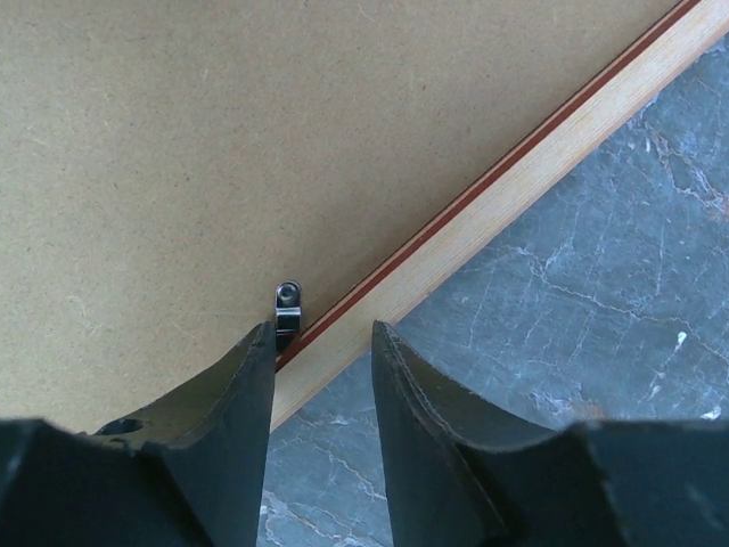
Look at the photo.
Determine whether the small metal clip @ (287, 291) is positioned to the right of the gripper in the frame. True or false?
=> false
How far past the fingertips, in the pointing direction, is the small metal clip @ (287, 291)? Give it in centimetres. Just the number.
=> 1.6
